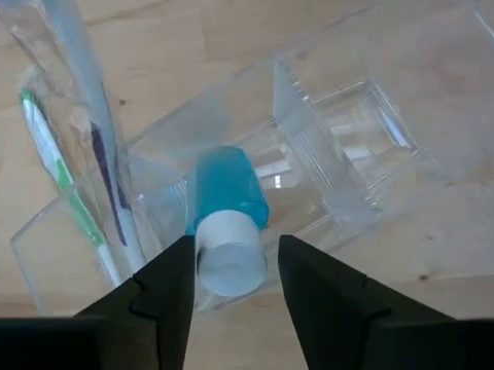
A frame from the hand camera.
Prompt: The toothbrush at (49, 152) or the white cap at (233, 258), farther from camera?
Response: The toothbrush.

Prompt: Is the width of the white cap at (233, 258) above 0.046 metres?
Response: No.

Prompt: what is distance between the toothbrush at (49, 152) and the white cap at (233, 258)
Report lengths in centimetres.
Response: ~18.0 centimetres.

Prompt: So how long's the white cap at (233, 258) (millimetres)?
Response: ~27 millimetres.

